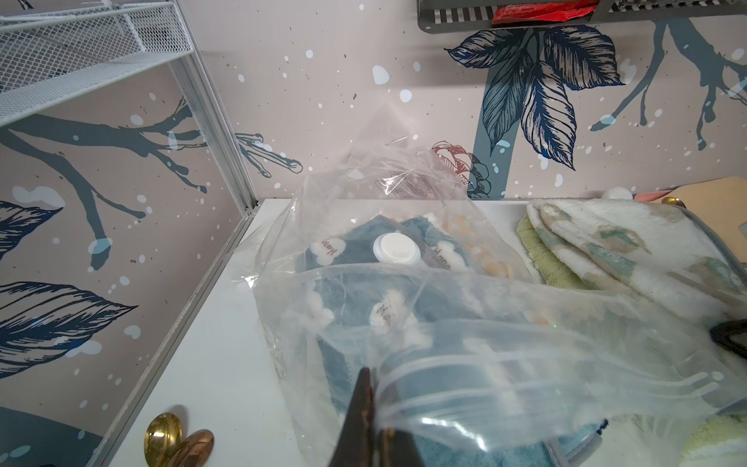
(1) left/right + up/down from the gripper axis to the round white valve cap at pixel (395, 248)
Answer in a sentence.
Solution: The alignment correction needed for the round white valve cap at pixel (395, 248) in the tool frame is 34 mm right and 102 mm down.
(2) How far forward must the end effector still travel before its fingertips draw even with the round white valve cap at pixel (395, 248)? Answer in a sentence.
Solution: In the pointing direction, the distance still to close between the jaws and the round white valve cap at pixel (395, 248) is 254 mm.
